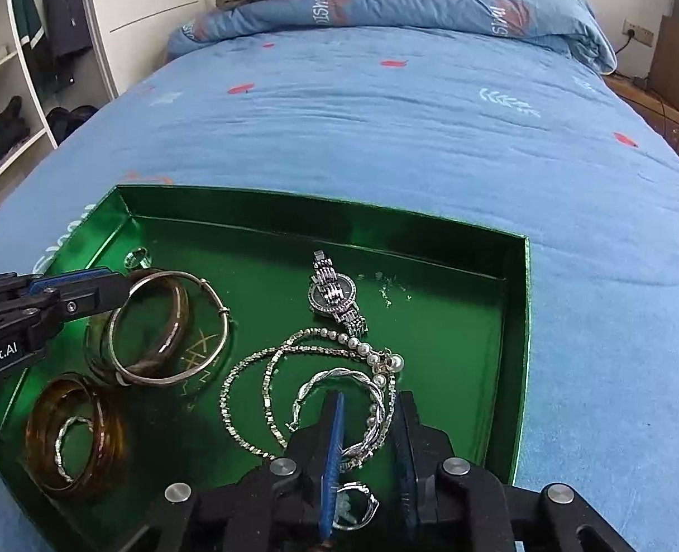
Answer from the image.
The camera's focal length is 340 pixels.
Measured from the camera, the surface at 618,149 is 31 cm away.
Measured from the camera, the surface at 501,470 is 10 cm away.
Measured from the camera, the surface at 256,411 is 14 cm away.
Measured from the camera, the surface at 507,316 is 15 cm away.
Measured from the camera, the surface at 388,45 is 63 cm away.
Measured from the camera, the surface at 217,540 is 6 cm away.
